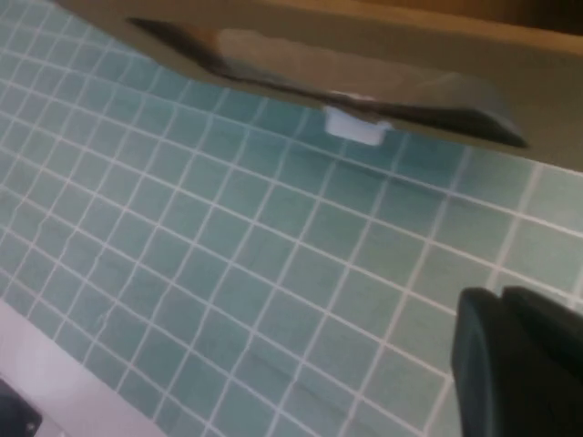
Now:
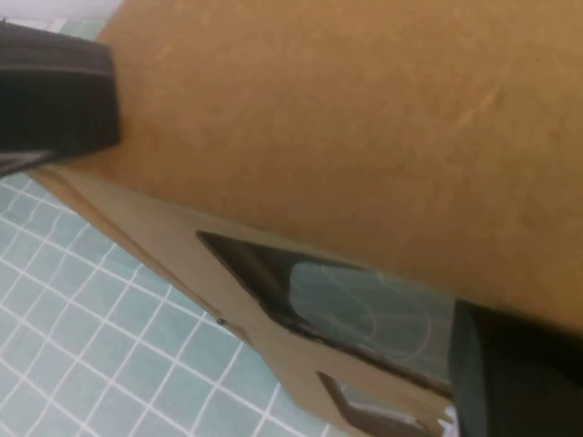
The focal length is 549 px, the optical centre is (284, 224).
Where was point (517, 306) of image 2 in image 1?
on the gripper
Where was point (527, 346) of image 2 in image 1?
on the gripper
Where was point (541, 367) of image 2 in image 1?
on the gripper
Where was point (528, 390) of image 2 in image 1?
on the gripper
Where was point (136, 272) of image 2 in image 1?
out of view
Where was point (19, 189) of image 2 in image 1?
out of view
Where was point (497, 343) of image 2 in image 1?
on the gripper
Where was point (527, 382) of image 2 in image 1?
on the gripper
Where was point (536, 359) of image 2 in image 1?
on the gripper
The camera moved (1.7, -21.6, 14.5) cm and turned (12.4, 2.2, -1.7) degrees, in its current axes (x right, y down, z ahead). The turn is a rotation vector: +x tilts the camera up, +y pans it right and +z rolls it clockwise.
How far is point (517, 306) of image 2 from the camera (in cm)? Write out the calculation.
Same point in image 1: it moves with the camera, so can't triangulate
Depth: about 8.4 cm
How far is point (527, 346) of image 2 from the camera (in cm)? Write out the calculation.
Same point in image 1: it moves with the camera, so can't triangulate
Depth: about 8.1 cm
